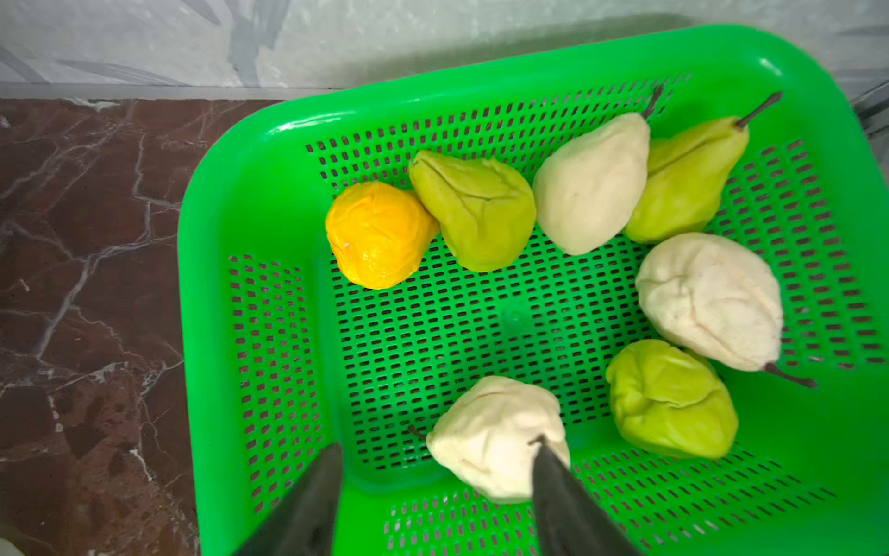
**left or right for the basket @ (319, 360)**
left

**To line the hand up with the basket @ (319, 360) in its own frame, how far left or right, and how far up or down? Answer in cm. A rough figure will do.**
left by 9; down by 7

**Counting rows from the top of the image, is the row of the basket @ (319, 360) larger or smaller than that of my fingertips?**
smaller

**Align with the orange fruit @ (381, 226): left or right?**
left

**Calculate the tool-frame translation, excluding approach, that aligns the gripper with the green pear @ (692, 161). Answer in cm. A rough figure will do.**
right by 16; up by 6

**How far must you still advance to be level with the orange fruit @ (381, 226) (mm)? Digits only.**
122

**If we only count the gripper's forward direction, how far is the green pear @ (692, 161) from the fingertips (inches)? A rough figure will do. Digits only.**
6

